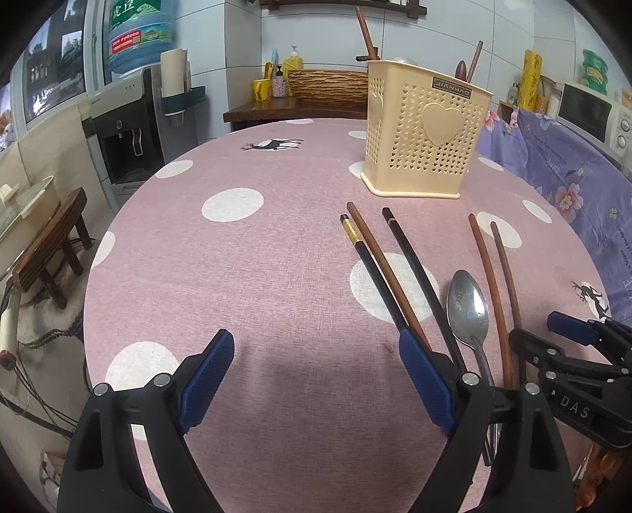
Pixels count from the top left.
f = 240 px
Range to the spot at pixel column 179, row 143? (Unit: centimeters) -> ~72.0cm
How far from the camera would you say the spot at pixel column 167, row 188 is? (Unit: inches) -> ~11.2in
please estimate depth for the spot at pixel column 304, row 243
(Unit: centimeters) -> ~20.5cm
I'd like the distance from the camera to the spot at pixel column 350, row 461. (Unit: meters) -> ~0.092m
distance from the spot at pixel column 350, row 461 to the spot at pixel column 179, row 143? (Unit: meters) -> ~0.993m
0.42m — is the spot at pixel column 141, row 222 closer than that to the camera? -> yes
